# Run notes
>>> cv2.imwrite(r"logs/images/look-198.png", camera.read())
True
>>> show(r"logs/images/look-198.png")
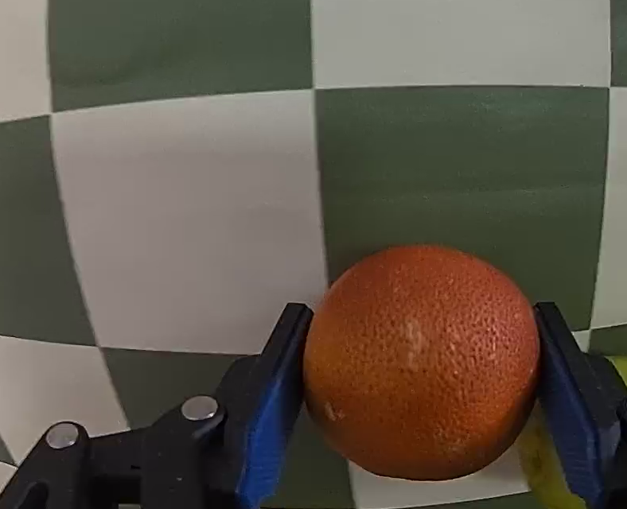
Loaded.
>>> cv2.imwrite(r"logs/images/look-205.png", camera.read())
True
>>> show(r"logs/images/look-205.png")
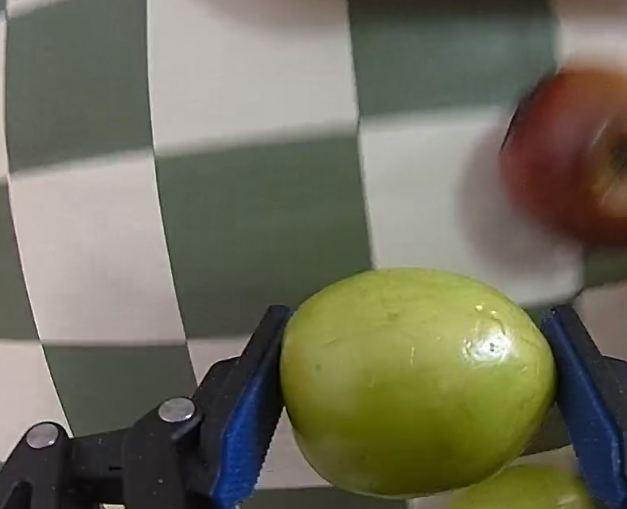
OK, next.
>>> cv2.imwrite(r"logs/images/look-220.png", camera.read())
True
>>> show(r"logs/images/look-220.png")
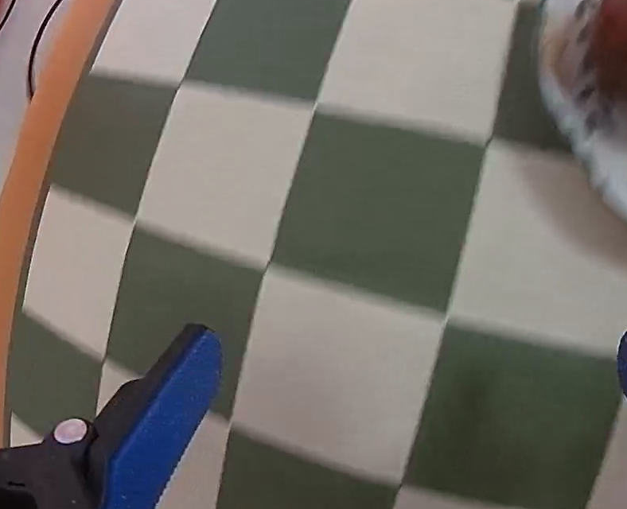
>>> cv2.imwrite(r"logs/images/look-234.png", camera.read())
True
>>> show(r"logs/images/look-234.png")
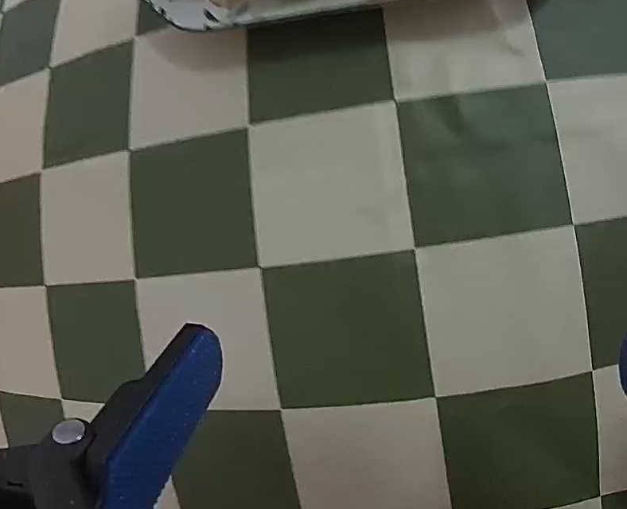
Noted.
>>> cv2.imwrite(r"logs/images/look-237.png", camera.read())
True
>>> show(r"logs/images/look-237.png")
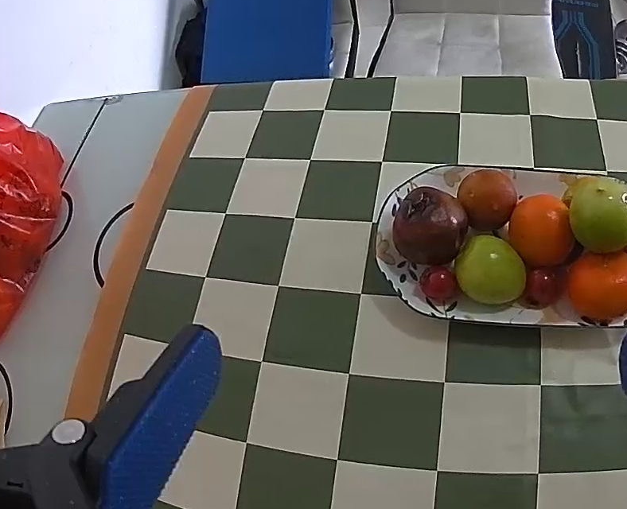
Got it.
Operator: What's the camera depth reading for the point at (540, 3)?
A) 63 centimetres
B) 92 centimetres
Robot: B)
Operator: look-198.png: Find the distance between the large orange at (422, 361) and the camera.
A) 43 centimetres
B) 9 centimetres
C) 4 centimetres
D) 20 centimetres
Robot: B)
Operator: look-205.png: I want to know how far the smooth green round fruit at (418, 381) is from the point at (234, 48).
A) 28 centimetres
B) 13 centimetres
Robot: B)
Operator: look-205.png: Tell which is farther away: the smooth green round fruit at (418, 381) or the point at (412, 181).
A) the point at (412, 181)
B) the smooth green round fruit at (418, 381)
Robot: A)
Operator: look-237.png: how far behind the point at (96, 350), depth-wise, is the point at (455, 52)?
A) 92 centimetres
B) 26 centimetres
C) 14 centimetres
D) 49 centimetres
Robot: D)
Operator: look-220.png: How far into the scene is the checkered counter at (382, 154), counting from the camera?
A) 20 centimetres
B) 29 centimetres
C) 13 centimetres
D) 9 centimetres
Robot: A)
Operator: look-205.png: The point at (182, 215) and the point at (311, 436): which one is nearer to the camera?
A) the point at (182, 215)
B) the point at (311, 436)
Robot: B)
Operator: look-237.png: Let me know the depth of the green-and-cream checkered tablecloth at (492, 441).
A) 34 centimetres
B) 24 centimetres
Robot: A)
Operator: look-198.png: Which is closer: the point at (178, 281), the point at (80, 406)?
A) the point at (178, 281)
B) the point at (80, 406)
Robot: A)
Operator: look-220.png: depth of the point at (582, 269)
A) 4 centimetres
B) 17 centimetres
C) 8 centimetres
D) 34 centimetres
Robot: B)
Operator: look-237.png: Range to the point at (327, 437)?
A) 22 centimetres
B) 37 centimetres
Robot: B)
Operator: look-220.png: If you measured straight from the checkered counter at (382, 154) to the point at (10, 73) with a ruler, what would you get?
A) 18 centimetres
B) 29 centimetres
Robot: B)
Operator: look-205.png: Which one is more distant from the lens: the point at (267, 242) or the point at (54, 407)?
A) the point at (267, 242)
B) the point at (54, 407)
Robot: B)
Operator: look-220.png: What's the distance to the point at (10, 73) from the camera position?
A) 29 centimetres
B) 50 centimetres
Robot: A)
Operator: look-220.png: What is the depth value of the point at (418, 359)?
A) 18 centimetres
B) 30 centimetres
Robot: A)
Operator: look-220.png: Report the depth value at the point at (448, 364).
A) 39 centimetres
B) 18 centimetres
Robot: B)
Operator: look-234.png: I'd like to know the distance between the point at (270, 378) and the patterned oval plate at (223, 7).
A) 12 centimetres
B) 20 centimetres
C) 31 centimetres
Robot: B)
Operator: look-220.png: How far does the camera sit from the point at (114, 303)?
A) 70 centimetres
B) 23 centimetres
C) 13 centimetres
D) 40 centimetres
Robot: B)
